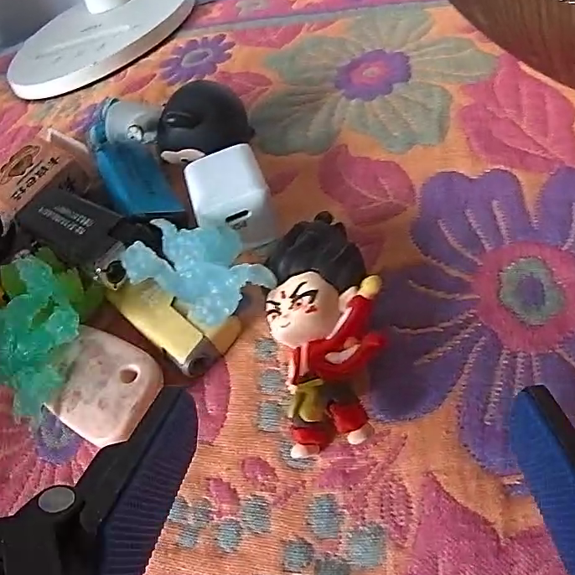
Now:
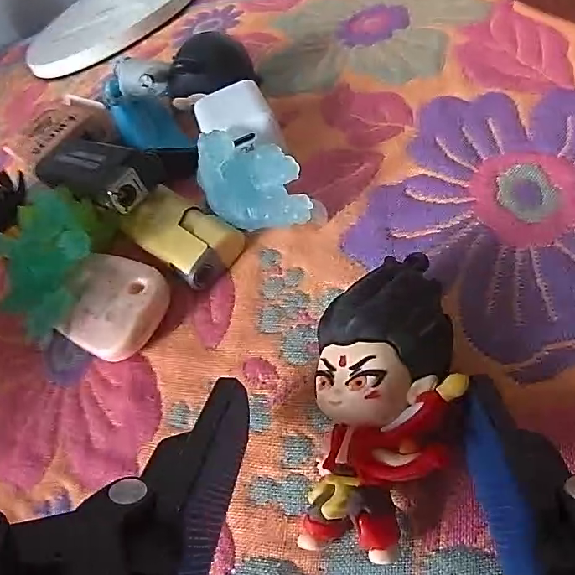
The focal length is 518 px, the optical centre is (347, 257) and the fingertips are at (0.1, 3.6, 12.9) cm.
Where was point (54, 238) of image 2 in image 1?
[41, 316]
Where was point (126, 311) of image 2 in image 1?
[120, 401]
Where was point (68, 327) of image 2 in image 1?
[57, 407]
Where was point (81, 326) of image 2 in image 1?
[72, 409]
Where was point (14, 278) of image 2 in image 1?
out of view
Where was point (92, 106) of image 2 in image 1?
[75, 147]
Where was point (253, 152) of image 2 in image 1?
[246, 232]
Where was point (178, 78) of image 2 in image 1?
[169, 131]
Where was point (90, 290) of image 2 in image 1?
[78, 370]
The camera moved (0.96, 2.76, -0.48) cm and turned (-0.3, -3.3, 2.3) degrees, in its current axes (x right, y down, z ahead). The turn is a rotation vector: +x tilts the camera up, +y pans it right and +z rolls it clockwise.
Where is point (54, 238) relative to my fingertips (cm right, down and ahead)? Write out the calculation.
Same point in image 1: (41, 316)
Lens distortion: too large to triangulate
Estimated depth ≈ 15.7 cm
Right of the camera ≈ -10.0 cm
Down from the camera ≈ -0.7 cm
Offset = (right, down, depth) − fingertips = (-10.0, -0.7, 15.7) − (0.1, 3.6, 12.9) = (-10.1, -4.3, 2.8) cm
Between the fingers? no
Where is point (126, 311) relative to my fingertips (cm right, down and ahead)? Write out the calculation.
Same point in image 1: (120, 401)
Lens distortion: too large to triangulate
Estimated depth ≈ 14.7 cm
Right of the camera ≈ -6.7 cm
Down from the camera ≈ 1.6 cm
Offset = (right, down, depth) − fingertips = (-6.7, 1.6, 14.7) − (0.1, 3.6, 12.9) = (-6.8, -2.0, 1.8) cm
Between the fingers? no
